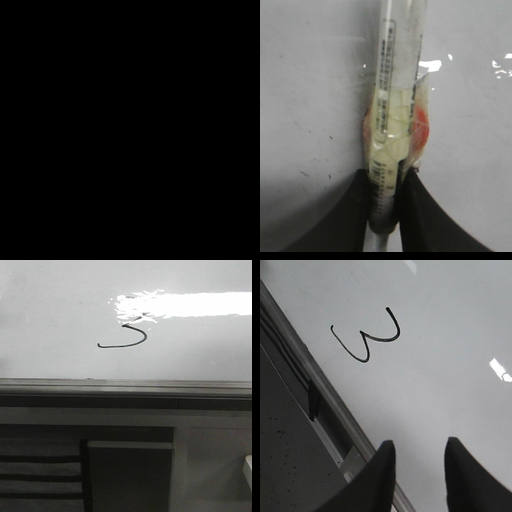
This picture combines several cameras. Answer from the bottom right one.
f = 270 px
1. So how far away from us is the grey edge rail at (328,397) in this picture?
35.3 centimeters
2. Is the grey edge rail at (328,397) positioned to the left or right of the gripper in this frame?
left
